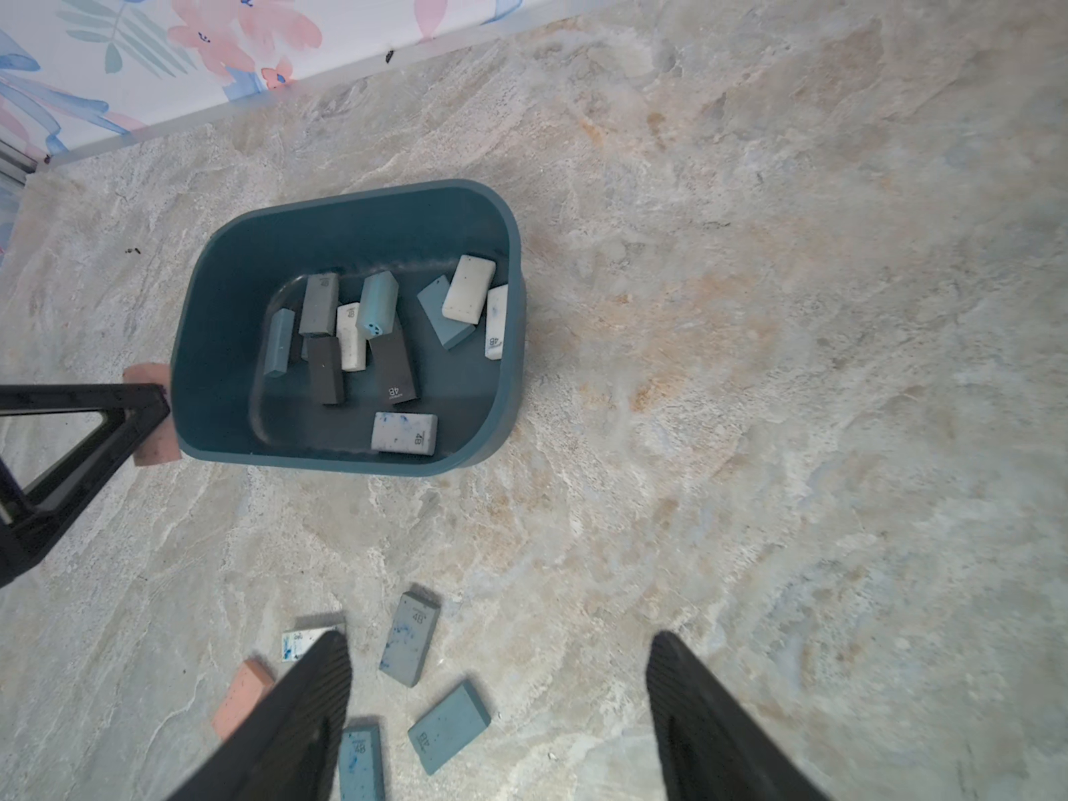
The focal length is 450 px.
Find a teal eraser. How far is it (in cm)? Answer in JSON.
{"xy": [457, 719], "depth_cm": 25.5}
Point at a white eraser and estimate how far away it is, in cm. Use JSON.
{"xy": [466, 298], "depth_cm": 29.6}
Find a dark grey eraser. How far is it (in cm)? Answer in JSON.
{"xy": [323, 346], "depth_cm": 31.8}
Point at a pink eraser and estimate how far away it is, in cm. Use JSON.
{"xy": [252, 683], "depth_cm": 29.9}
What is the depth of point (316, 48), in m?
0.429
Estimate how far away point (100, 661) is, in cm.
35.6
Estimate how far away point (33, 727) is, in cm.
36.3
